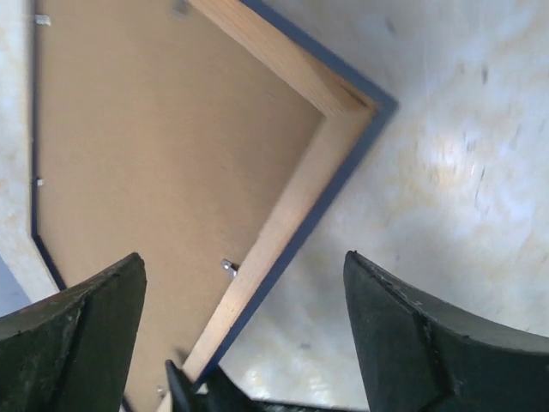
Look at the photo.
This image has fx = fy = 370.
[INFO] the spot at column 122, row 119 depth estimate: 331 mm
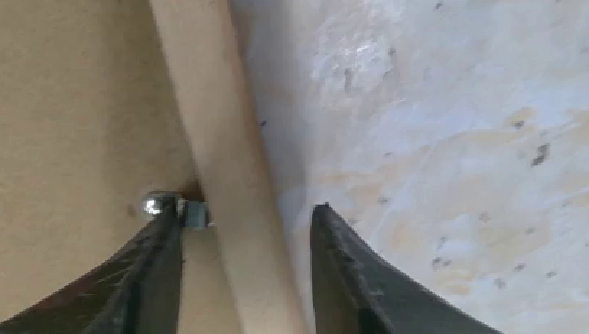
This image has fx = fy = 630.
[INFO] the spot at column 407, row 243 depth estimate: 175 mm
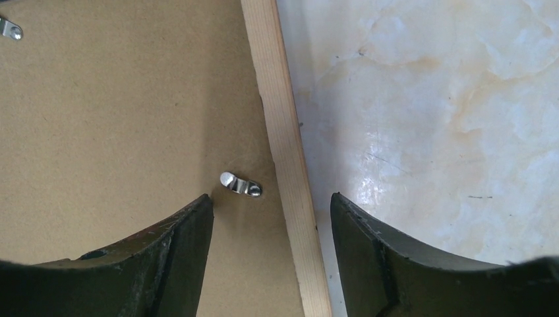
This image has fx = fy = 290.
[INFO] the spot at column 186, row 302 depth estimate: 103 mm
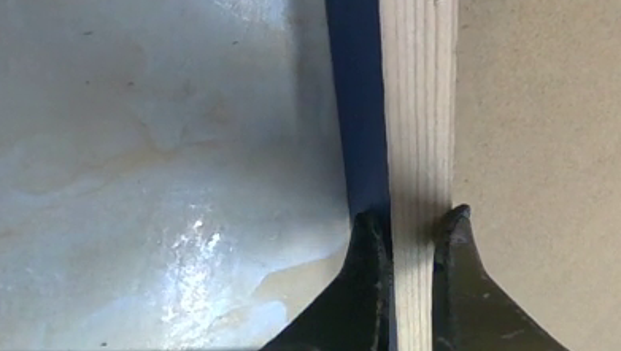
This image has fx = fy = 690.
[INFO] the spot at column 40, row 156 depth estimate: 113 mm
